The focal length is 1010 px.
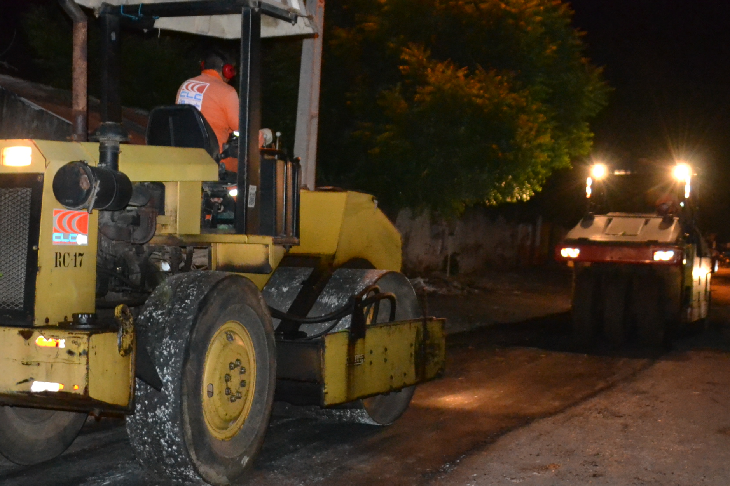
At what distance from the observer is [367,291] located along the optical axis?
25.2 ft

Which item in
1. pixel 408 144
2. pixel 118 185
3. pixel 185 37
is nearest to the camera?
pixel 118 185

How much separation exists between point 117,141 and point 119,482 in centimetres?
215

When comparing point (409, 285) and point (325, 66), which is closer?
point (409, 285)

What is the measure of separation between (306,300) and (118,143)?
7.13 feet

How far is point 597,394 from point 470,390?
49.8 inches

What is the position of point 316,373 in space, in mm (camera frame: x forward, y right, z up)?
(7024, -335, -899)

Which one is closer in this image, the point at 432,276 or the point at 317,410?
the point at 317,410

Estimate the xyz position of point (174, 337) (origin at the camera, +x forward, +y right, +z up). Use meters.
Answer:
(5.66, -1.05, -0.53)

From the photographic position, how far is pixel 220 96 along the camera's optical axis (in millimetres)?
6700

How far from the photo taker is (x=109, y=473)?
6547mm

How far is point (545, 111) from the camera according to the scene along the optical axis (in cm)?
1842

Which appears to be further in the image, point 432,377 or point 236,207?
point 432,377

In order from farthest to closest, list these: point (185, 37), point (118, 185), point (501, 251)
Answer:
point (501, 251) > point (185, 37) > point (118, 185)

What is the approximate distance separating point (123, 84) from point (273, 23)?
14.3 meters

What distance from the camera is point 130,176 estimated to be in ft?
19.6

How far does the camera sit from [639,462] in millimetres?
7239

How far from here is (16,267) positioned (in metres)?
5.62

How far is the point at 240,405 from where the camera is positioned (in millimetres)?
6331

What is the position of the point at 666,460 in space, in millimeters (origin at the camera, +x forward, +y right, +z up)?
(7335, 2189, -1581)

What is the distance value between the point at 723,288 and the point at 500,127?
18.4m

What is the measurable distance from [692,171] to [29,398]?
47.1 feet

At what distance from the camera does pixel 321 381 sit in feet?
23.1
